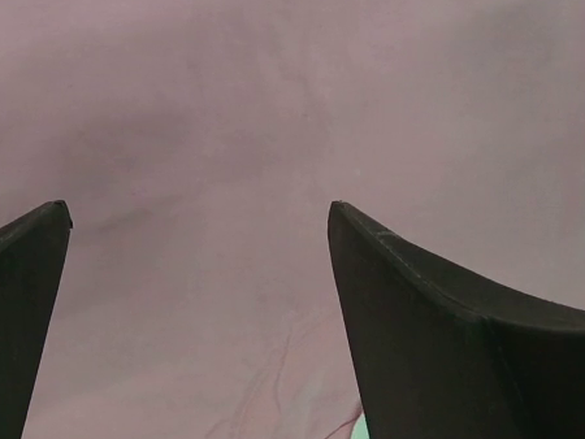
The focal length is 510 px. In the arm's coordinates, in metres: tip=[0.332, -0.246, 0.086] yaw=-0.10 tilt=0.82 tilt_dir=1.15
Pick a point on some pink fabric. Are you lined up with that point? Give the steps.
Pink fabric: pixel (193, 37)
Where the gripper would land, going straight down: (151, 179)
Gap right in the image ≈ 0.017 m
Gap up in the image ≈ 0.058 m
Image right, in the arm's axes = (cos(yaw), sin(yaw)) = (cos(-0.10), sin(-0.10)) = (0.995, -0.100)
Image up, in the arm's axes = (-sin(yaw), cos(yaw)) = (0.100, 0.995)
Move = gap right × image right + gap up × image up = 0.017 × (0.995, -0.100) + 0.058 × (0.100, 0.995) = (0.023, 0.056) m
New position = tip + move = (0.332, -0.246) + (0.023, 0.056) = (0.355, -0.190) m
Length of the move = √(0.023² + 0.056²) = 0.061 m
Lined up (within 0.02 m)? 0.061 ≥ 0.02, so no
